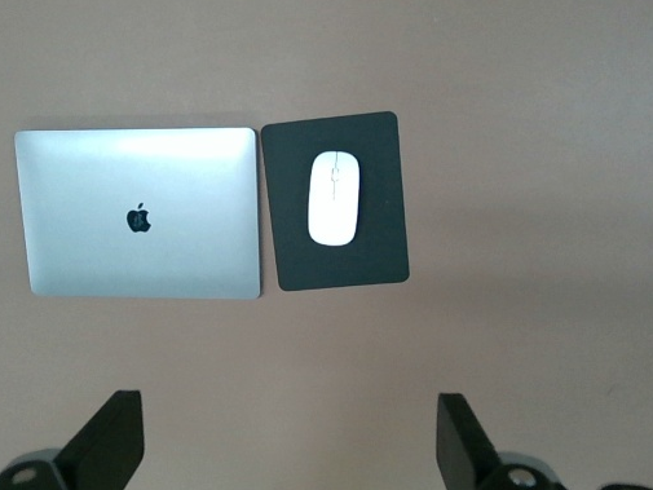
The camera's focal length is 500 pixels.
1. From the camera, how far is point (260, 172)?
60.9 cm
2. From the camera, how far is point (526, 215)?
60.5 cm
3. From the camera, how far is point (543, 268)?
61.7 cm
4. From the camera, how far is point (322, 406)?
66.7 cm
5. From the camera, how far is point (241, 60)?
58.7 cm
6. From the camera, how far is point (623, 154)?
58.6 cm
